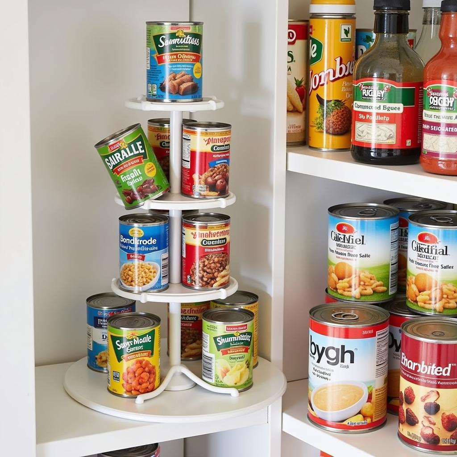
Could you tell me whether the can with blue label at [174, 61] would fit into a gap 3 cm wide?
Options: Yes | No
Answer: No
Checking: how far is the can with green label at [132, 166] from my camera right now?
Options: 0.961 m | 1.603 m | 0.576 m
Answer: 1.603 m
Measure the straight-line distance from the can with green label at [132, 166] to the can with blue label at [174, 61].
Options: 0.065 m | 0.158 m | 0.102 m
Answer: 0.158 m
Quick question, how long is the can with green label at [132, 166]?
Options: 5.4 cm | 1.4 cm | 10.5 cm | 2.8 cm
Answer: 10.5 cm
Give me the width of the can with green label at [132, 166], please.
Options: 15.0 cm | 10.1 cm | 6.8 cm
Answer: 6.8 cm
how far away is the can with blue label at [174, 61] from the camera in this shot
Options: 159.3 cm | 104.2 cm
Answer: 159.3 cm
